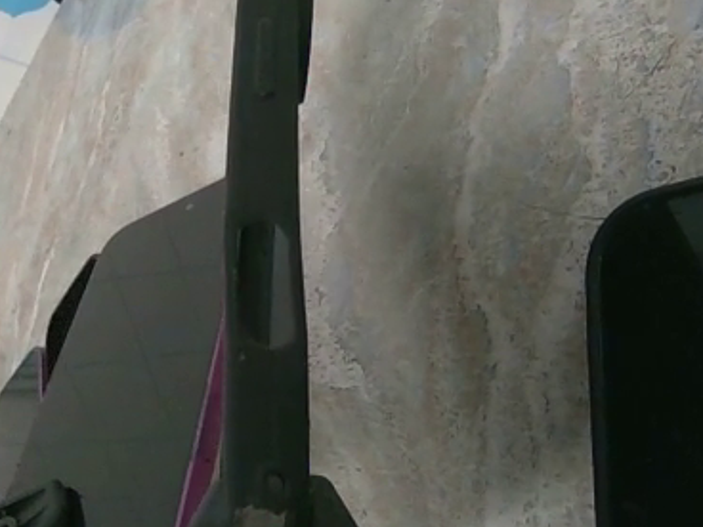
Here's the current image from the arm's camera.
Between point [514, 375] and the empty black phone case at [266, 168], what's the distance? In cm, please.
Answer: 8.1cm
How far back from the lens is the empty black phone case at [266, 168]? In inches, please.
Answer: 3.9in
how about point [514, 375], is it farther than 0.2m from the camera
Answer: no
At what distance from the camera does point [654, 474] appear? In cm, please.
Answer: 12.4cm
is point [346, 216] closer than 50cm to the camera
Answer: yes
